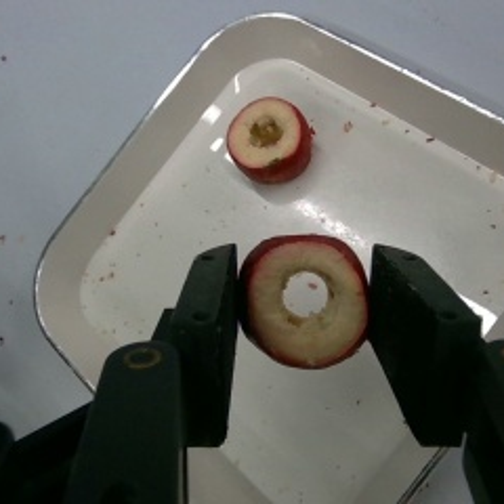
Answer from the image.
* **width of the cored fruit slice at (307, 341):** 0.02 m
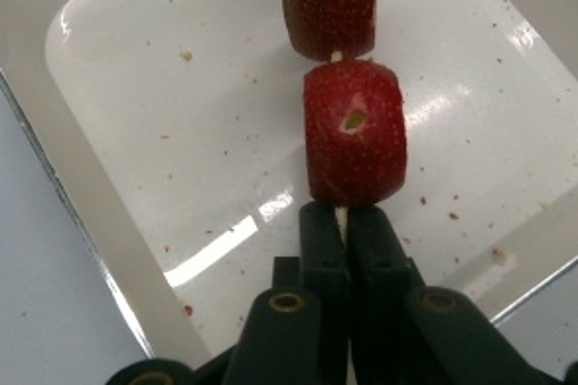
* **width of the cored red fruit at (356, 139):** 0.02 m
